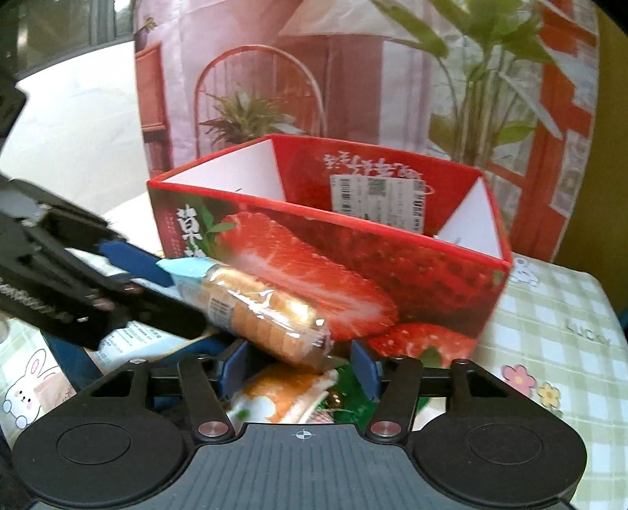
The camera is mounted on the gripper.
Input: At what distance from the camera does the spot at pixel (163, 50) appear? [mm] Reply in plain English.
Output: Roughly 607 mm from the viewpoint.
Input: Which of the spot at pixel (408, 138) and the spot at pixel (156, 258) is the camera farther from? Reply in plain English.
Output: That's the spot at pixel (408, 138).
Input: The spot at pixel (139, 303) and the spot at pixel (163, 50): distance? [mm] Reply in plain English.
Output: About 904 mm.
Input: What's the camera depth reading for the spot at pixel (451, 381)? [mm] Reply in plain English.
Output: Depth: 74 mm.
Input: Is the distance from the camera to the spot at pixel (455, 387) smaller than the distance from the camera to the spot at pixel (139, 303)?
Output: yes
